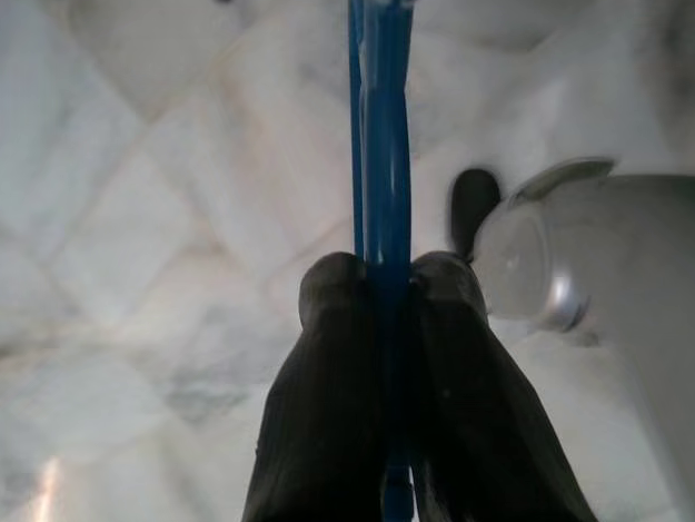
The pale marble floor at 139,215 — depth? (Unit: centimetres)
Approximately 67.0cm.
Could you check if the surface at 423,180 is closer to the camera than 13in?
No.
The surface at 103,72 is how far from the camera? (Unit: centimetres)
62.3cm or so.
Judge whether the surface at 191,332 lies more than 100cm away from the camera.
No.
